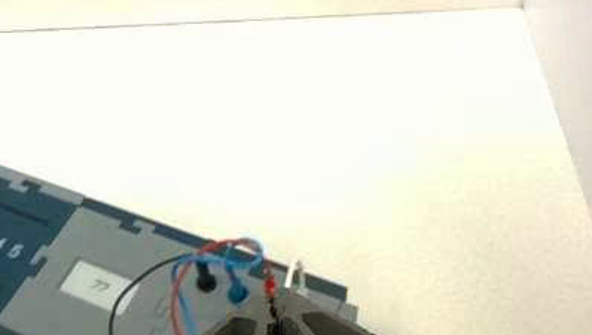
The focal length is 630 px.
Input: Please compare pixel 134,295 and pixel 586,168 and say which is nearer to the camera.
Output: Pixel 134,295 is closest.
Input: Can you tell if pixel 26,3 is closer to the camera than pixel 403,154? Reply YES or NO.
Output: NO.
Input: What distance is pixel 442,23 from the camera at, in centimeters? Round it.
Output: 69 centimeters or so.
